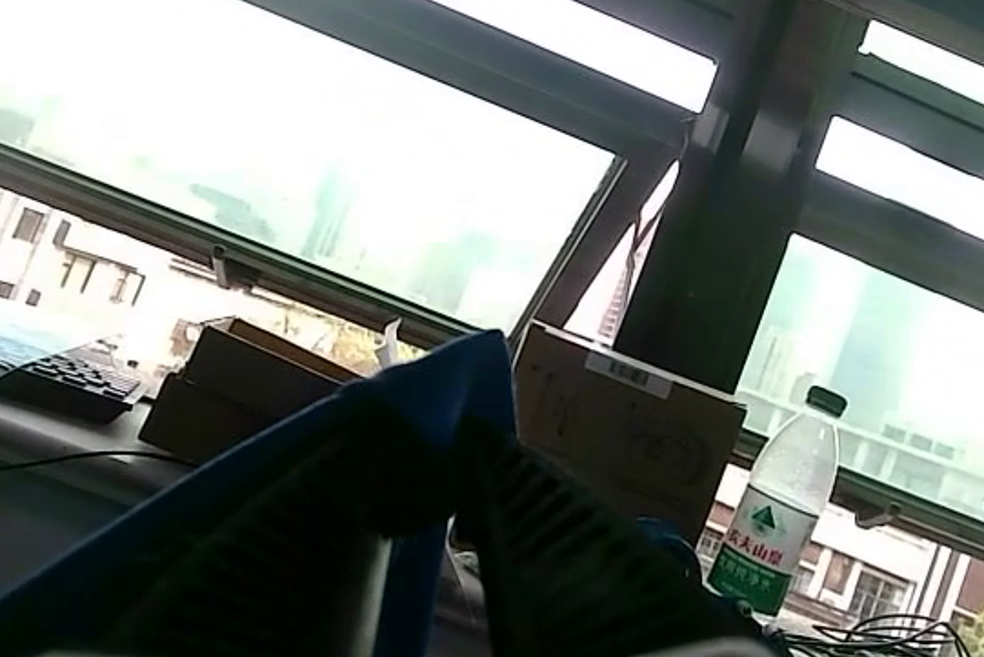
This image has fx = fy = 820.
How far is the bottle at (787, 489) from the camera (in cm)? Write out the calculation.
Physical size ≈ 19.6 cm
Opposite edges: (740, 596), (831, 392)
Size in pixels = √((831 - 740)² + (596 - 392)²) = 223 px
Distance = focal length · physical size / size in pixels = 820 · 19.6 / 223 = 72.1 cm
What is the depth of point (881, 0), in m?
0.661
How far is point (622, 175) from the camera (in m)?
0.885
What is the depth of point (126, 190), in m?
1.053
